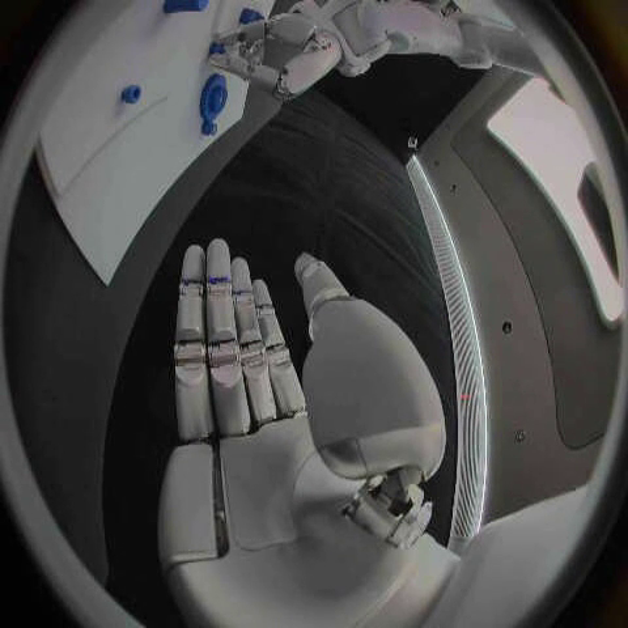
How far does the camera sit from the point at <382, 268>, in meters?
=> Maybe 1.098 meters.
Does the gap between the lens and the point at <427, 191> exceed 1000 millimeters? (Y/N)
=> Y.
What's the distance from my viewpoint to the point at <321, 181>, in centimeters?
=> It's roughly 108.9 centimeters from the lens.
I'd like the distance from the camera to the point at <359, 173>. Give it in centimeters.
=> I'd say 141.8 centimeters.
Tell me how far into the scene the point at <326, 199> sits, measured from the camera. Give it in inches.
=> Around 41.2 inches.
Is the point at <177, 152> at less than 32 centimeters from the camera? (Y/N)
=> Y.
